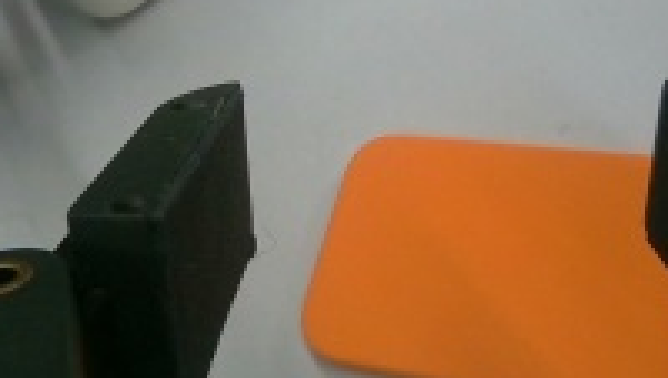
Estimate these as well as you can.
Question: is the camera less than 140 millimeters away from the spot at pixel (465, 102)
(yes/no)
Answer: No

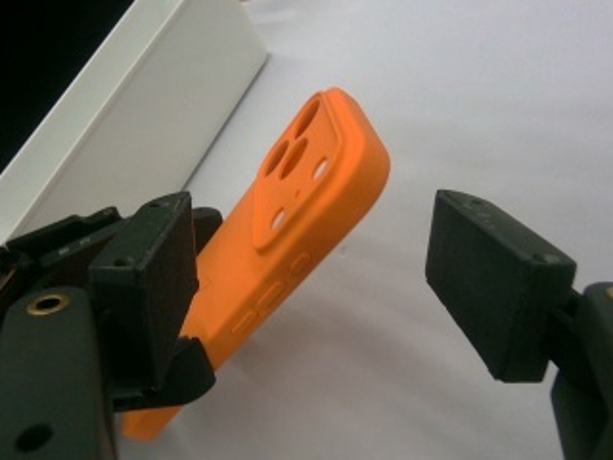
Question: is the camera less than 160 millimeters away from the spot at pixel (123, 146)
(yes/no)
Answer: No

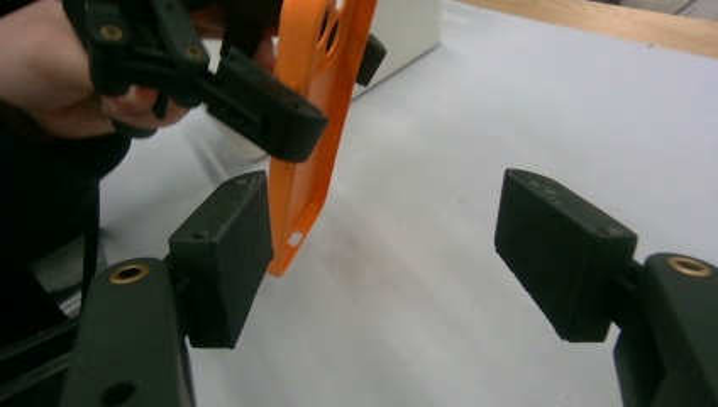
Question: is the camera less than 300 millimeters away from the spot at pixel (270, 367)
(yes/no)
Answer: Yes

